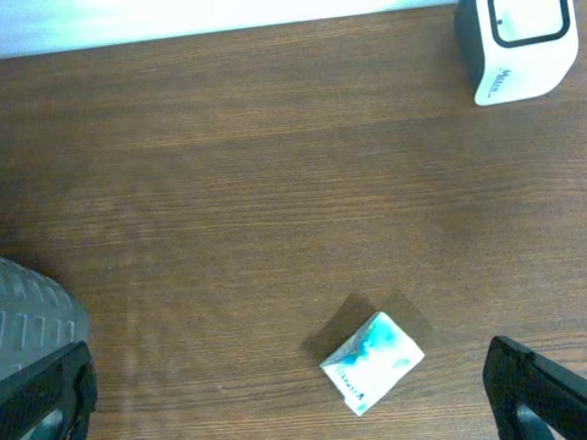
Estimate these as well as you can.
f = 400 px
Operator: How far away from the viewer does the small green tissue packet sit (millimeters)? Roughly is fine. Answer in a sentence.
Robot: The small green tissue packet has a depth from the camera of 335 millimetres.
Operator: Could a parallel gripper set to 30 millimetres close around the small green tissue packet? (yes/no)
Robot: no
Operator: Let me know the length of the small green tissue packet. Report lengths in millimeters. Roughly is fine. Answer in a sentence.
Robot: The estimated length of the small green tissue packet is 74 millimetres.
